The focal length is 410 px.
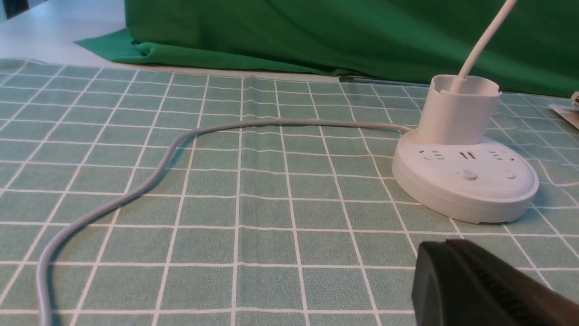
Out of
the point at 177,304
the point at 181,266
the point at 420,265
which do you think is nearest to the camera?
the point at 420,265

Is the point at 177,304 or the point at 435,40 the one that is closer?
the point at 177,304

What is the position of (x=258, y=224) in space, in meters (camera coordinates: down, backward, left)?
(0.048, -0.346, 0.027)

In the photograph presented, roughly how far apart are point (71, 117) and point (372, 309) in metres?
0.38

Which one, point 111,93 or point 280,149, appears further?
point 111,93

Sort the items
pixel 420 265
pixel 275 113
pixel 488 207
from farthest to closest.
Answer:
1. pixel 275 113
2. pixel 488 207
3. pixel 420 265

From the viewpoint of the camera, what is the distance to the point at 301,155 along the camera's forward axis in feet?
1.45

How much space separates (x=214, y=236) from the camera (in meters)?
0.33

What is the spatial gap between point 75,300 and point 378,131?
361mm

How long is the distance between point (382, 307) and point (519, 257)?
140 millimetres

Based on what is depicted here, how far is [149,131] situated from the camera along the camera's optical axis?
1.481ft

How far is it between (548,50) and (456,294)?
0.67 meters

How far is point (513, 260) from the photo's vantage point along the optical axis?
13.36 inches

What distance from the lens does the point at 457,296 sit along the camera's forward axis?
0.09m

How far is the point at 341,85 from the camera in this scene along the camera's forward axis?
1.992 ft

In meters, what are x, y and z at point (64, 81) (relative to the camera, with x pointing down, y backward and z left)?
(-0.112, -0.534, 0.294)

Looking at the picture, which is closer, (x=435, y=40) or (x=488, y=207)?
(x=488, y=207)

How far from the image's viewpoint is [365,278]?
1.011 ft

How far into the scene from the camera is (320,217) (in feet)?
1.18

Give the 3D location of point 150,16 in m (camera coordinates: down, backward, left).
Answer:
(-0.225, -0.607, 0.208)

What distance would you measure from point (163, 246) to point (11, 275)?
101 mm

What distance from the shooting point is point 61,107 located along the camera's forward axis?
47.9 cm

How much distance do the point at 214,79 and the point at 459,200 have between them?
0.38m
